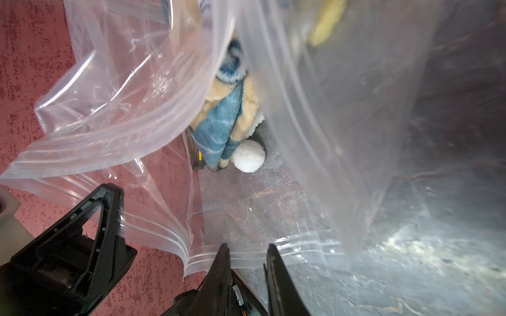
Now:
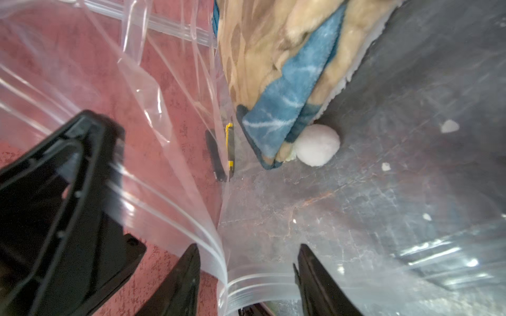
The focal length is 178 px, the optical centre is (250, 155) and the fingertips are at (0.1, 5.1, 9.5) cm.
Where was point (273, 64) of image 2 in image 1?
[202, 108]
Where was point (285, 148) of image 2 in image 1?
[224, 161]
